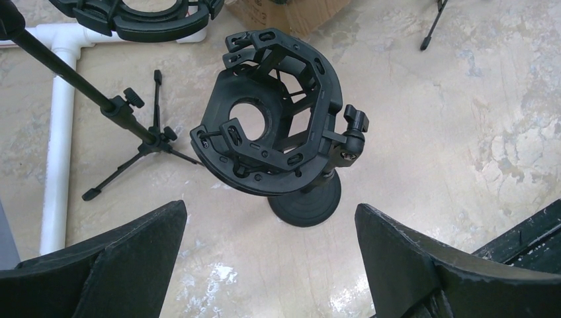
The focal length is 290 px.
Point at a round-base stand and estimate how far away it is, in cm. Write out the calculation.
Pixel: (302, 209)
Opposite edges: (278, 217), (340, 192)
Size in pixels = √((340 - 278)² + (217 - 192)²) = 67 px
True size ≈ 10.0 cm
Distance from the camera = focal length × true size / size in pixels = 290 × 10.0 / 67 = 43.3 cm
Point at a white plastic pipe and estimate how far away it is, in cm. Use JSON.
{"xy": [65, 36], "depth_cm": 41.6}
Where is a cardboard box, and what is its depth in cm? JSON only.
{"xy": [295, 16], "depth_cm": 37.1}
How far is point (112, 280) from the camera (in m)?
0.084
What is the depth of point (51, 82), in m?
0.431
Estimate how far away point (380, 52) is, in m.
0.489
